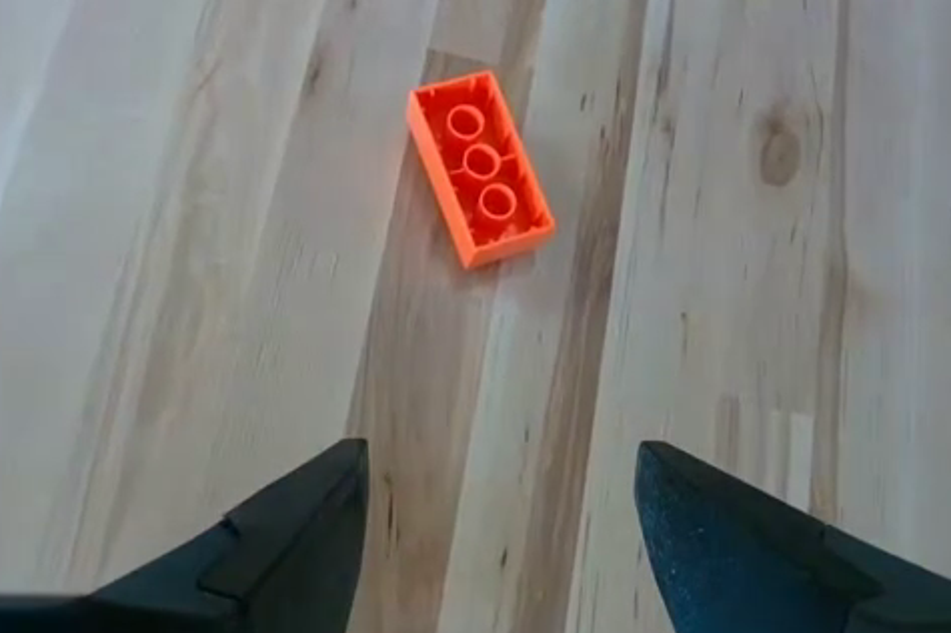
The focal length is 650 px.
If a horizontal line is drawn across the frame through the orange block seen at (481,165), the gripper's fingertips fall below it.
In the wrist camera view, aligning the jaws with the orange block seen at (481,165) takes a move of 0cm left and 4cm up.
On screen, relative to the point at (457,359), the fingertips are lower.
